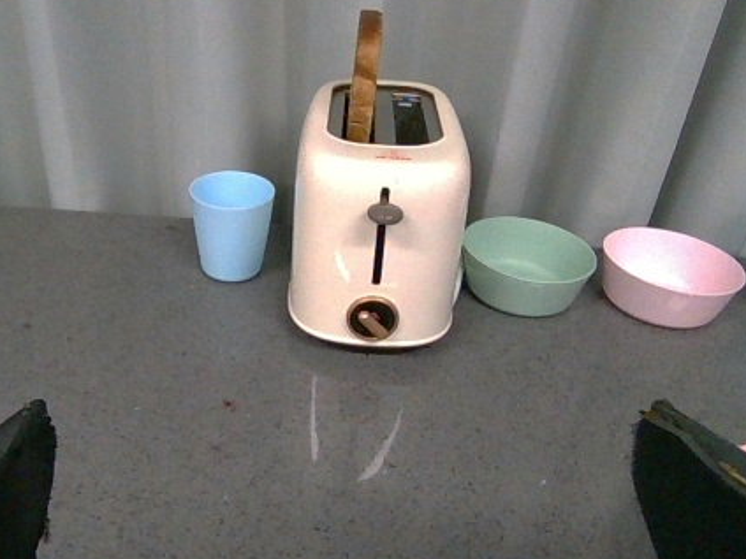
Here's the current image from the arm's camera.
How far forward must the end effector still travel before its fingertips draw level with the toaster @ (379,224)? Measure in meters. 0.349m
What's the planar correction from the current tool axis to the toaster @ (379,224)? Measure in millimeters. Right 60mm, down 134mm
